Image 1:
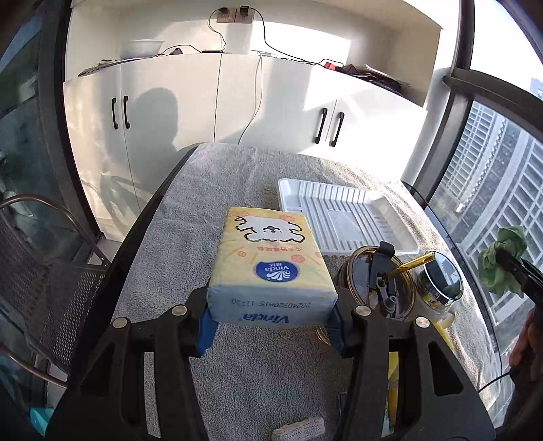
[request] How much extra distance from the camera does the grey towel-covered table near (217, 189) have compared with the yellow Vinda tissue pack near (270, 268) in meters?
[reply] ~0.331 m
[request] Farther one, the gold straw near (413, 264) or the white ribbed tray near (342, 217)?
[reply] the white ribbed tray
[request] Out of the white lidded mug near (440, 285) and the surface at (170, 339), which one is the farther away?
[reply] the white lidded mug near (440, 285)
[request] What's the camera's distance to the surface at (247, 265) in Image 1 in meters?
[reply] ~0.085 m
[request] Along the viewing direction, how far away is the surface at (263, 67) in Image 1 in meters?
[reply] ~0.517 m
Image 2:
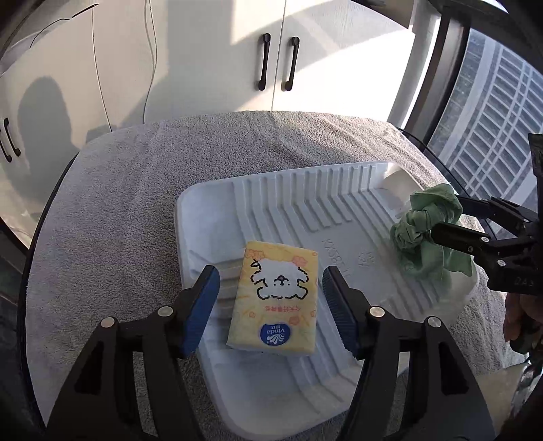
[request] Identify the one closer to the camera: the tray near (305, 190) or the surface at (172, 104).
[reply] the tray near (305, 190)
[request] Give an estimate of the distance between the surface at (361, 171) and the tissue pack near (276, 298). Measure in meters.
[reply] ~0.179 m
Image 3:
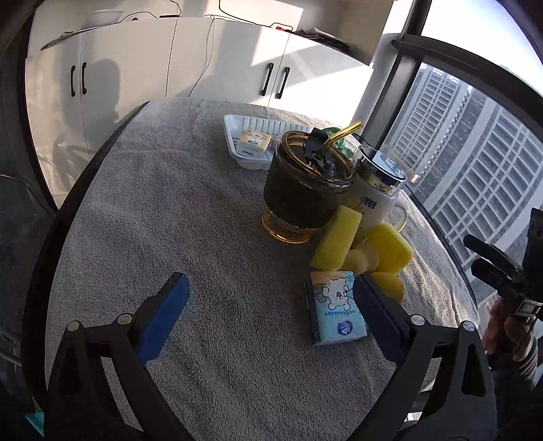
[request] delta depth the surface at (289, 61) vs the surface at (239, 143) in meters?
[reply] ~0.244 m
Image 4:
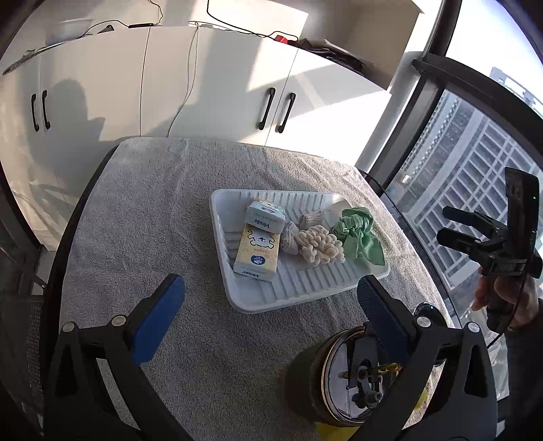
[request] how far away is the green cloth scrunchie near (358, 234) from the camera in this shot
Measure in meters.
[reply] ~0.330 m
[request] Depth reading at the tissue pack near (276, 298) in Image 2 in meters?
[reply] ~0.121 m
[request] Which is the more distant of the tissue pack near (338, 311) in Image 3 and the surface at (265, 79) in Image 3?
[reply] the surface at (265, 79) in Image 3
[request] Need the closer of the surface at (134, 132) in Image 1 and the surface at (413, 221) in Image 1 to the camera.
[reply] the surface at (413, 221) in Image 1
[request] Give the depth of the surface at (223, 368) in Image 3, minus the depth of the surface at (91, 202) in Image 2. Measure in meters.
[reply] -0.045 m
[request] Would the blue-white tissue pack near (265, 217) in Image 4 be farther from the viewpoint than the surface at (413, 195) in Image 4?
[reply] no
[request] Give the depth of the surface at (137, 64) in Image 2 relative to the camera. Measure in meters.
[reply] ~0.261 m
